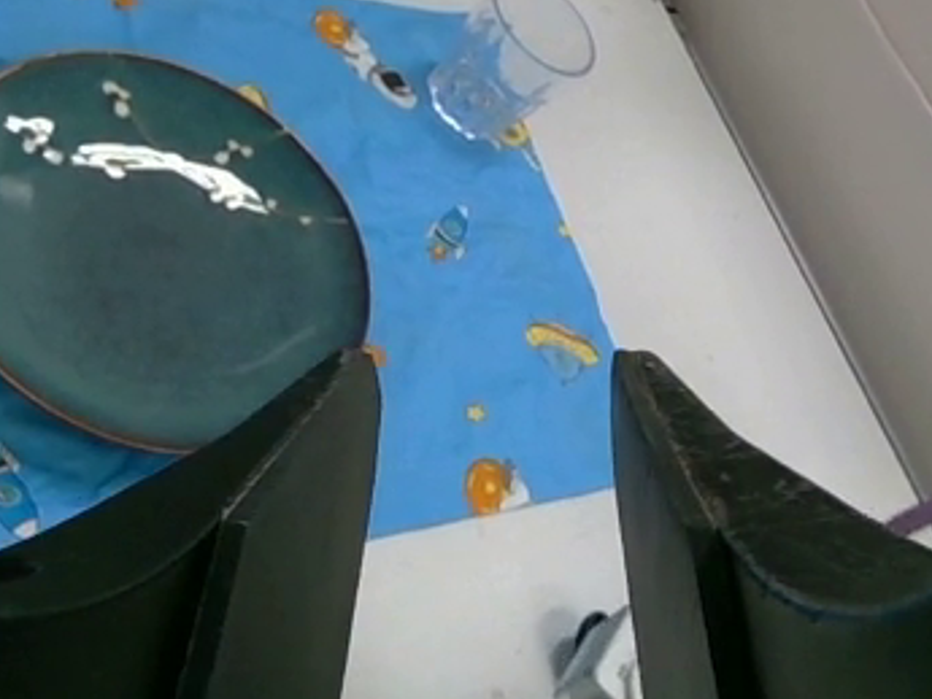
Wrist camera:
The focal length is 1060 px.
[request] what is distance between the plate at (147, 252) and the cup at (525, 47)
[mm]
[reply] around 276 millimetres
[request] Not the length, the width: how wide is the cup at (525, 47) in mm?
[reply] around 72 millimetres
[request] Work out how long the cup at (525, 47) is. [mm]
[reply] around 119 millimetres
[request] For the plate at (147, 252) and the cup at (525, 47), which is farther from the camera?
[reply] the cup
